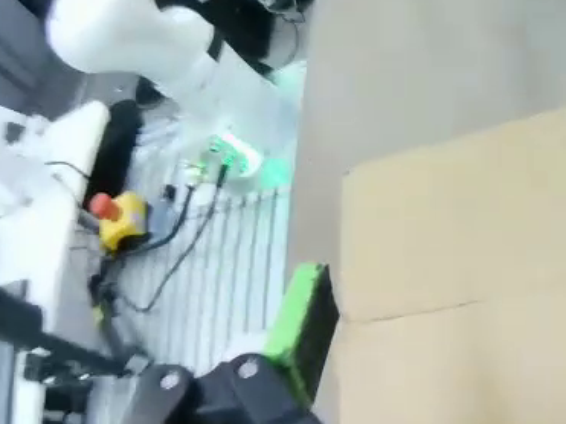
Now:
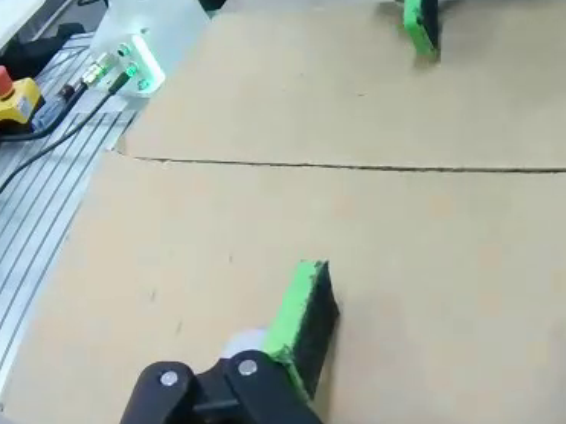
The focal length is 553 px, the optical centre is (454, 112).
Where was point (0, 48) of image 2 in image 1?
[87, 172]
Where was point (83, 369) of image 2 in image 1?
out of view
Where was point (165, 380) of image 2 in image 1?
on the gripper
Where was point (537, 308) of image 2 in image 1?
out of view
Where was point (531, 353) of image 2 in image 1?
out of view
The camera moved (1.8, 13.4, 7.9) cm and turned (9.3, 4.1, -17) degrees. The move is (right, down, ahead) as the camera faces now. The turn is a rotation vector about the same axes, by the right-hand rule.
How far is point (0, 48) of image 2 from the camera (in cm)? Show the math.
Match in image 1: (87, 172)
Lens distortion: too large to triangulate
Estimated depth ≈ 67.0 cm
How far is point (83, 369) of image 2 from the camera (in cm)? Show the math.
Match in image 1: out of view, so can't triangulate
Estimated depth ≈ 13.1 cm
